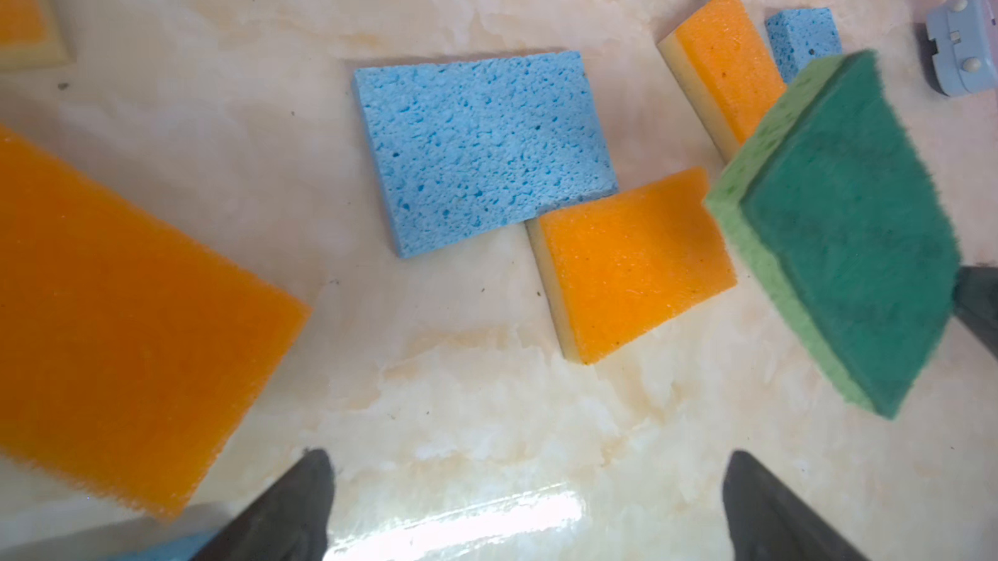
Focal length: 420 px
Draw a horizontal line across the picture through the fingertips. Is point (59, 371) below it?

No.

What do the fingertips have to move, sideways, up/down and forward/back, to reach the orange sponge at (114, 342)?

Travel 0.122 meters left, 0.004 meters up and 0.039 meters forward.

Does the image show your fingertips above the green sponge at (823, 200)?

No.

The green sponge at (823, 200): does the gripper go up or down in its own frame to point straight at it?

In the tool frame, the vertical direction toward the green sponge at (823, 200) is up.

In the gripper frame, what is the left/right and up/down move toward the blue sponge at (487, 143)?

The in-plane displacement from the gripper axis to the blue sponge at (487, 143) amounts to 0.015 meters left and 0.035 meters up.

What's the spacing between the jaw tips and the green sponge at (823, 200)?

Around 0.131 meters to the green sponge at (823, 200).

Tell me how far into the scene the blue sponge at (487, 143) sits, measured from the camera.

It's 0.196 meters away.

